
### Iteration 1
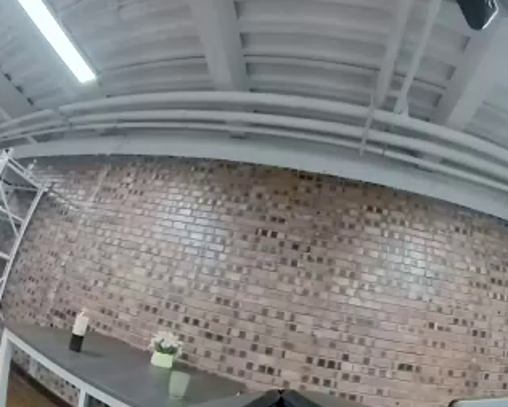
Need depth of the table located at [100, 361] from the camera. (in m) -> 0.92
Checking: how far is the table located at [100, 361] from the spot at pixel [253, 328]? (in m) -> 0.90
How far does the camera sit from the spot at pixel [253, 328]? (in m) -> 1.41

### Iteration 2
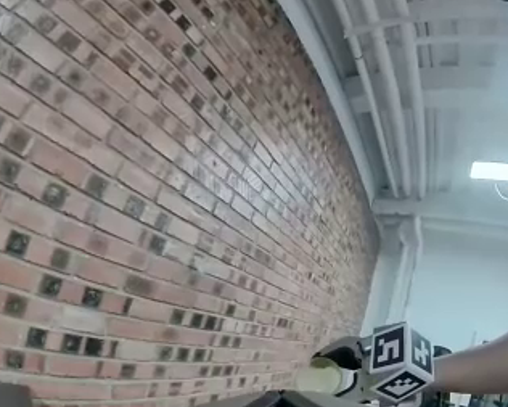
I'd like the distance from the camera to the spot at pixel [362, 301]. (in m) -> 2.36
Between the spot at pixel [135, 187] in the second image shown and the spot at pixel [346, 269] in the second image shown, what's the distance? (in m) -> 1.72
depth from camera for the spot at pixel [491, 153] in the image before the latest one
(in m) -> 1.29
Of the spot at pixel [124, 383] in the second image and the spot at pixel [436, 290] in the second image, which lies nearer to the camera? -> spot at pixel [124, 383] in the second image
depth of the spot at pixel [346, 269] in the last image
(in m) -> 1.84
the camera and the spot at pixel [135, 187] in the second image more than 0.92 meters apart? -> no
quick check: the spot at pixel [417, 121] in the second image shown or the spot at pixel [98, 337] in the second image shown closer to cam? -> spot at pixel [98, 337] in the second image shown
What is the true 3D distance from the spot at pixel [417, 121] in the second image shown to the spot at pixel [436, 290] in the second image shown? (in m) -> 1.84
